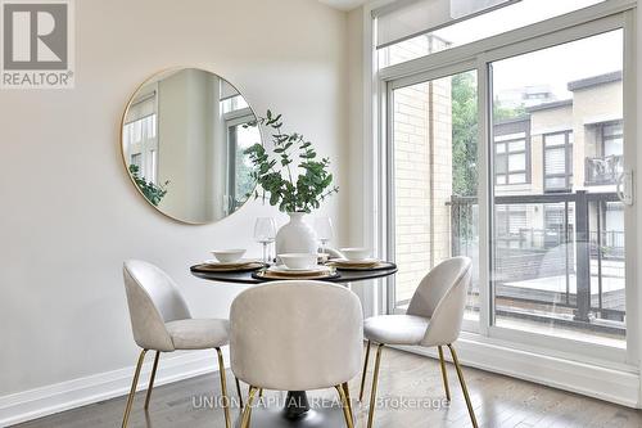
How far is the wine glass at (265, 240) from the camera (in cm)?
242.2
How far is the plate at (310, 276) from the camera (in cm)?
197.0
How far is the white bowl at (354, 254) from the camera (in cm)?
243.8
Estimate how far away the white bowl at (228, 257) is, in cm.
237.1
